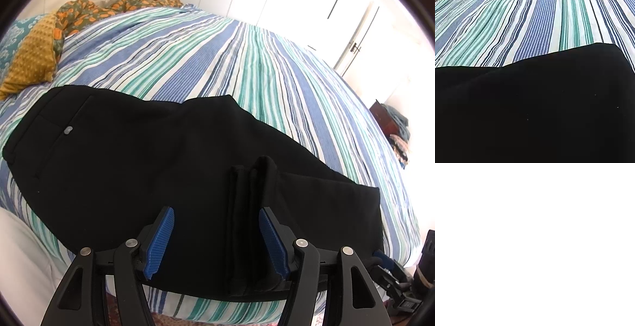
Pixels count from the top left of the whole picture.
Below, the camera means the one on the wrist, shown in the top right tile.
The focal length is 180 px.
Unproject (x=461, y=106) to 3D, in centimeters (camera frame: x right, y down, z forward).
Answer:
(-7.8, 2.4, 18.3)

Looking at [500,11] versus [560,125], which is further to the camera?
[500,11]

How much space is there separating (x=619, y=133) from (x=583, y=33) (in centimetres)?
20.0

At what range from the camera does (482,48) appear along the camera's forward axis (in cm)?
35.7

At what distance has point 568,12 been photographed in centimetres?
36.1

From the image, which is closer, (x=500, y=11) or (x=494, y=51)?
(x=494, y=51)

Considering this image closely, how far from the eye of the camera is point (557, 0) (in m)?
0.430

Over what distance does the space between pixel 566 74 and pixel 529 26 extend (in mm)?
224

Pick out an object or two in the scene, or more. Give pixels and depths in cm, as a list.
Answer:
- pants (519, 136): 14.0 cm

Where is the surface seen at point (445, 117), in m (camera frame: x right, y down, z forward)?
(-0.098, 0.036, 0.180)

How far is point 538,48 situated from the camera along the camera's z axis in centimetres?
28.7

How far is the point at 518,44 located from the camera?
1.049 ft

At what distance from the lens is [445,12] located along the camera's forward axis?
801mm

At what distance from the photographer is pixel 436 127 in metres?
0.174

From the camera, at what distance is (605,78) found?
16.1 centimetres

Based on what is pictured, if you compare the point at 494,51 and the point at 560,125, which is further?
the point at 494,51

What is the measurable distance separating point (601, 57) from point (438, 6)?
1039 mm

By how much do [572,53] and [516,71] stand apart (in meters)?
0.060
